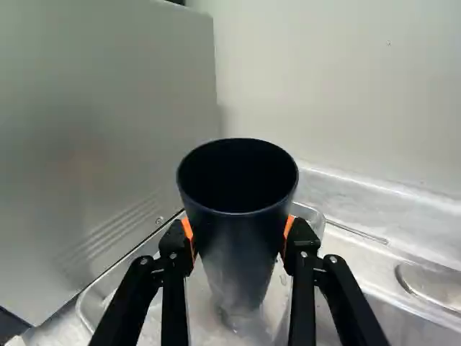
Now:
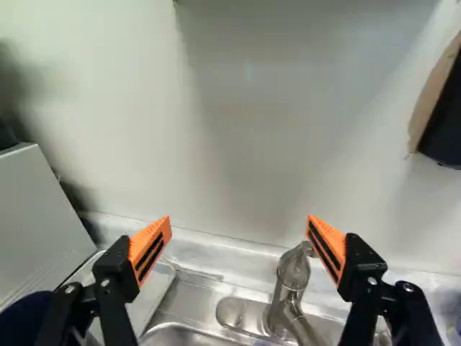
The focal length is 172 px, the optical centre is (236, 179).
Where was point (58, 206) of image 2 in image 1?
[211, 111]
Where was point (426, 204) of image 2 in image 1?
out of view
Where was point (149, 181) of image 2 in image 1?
[319, 93]
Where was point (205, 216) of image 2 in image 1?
[389, 150]
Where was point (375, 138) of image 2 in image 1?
out of view
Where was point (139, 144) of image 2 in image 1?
[332, 30]
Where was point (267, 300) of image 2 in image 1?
out of view
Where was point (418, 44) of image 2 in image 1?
out of view
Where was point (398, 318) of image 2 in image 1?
on the gripper
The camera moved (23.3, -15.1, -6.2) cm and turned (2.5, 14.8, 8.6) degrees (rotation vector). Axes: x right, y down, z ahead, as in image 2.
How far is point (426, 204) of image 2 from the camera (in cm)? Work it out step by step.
Same point in image 1: out of view, so can't triangulate
Depth by eye ≈ 27.0 cm
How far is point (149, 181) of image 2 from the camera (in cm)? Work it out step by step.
Same point in image 1: (319, 93)
Lens distortion: small
Corrected for the turn = (319, 93) rotated by (-2.5, -14.8, -8.6) degrees = (257, 101)
Parallax in x = 257 - 149 = 108 px
Pixels from centre = 257 - 236 = 21 px
Depth = (focal length × move right - pixels from centre × move ahead) / parallax = (172 × 23.3 - 21 × (-6.2)) / 108 = (4007.6 - (-130.2)) / 108 = 4137.8 / 108 = 38.3 cm
